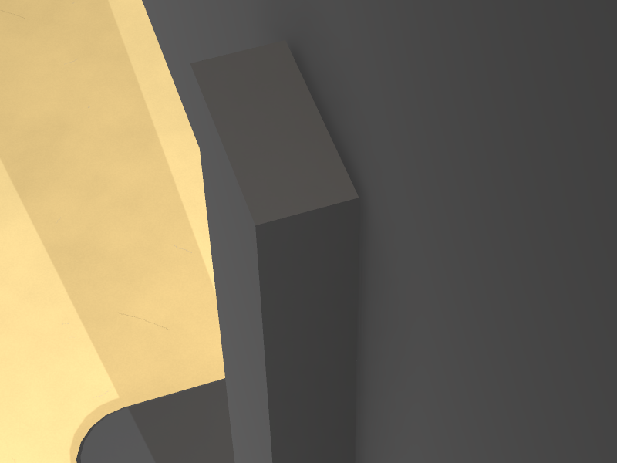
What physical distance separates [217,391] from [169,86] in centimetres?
19.3

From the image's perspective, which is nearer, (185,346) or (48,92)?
(185,346)

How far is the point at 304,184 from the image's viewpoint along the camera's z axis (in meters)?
0.342

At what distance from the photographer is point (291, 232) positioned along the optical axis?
340mm

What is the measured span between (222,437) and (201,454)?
0.011 meters

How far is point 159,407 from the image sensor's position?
24.42 inches

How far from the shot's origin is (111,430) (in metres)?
0.614

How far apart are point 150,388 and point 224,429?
0.145ft

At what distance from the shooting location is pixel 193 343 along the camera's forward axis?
653 millimetres

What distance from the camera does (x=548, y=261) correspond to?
23.1 centimetres

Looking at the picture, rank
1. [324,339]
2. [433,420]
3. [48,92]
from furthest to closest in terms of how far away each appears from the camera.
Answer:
[48,92]
[324,339]
[433,420]

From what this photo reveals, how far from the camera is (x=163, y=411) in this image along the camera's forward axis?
619mm

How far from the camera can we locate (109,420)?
61.7 centimetres

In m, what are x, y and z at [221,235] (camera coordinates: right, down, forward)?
(-0.023, 0.001, 0.395)

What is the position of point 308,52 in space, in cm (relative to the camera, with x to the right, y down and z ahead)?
(0.0, -4.3, 35.7)

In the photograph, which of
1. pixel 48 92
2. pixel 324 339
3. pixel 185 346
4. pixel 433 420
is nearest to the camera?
pixel 433 420

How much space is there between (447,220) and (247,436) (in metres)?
0.198

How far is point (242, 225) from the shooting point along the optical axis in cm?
35.3

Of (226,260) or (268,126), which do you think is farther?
(226,260)

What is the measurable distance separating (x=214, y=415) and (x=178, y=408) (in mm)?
16

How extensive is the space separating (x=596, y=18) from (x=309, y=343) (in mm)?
200

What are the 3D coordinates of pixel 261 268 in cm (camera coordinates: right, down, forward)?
(-1.1, 0.9, 34.7)

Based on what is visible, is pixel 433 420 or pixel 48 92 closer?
pixel 433 420
